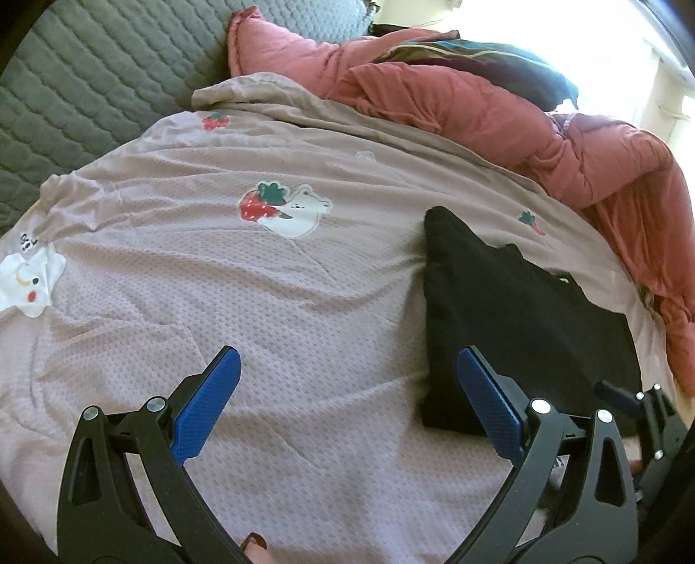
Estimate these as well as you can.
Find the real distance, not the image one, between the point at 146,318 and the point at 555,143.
717 mm.
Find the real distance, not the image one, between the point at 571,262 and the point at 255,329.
487 mm.
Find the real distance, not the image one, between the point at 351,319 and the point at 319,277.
43 mm.
